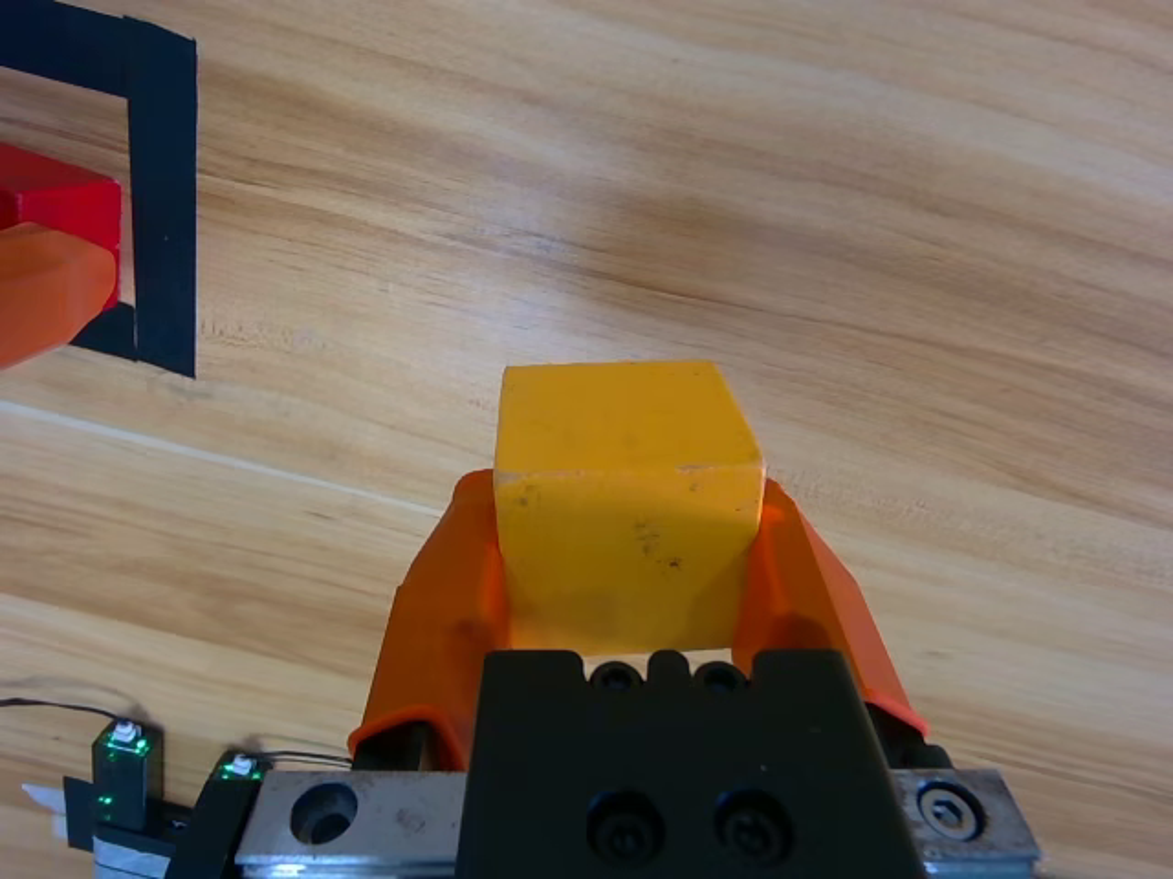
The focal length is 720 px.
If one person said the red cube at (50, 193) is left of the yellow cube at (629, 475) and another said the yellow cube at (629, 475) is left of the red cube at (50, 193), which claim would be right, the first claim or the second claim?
The first claim
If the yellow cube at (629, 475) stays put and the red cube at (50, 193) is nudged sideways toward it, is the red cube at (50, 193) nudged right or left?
Right
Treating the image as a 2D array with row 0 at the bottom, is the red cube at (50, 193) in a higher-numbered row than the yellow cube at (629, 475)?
Yes
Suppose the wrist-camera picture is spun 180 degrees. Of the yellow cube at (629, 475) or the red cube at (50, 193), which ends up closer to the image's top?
The yellow cube
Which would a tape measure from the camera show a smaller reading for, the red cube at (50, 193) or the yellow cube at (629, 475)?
The yellow cube
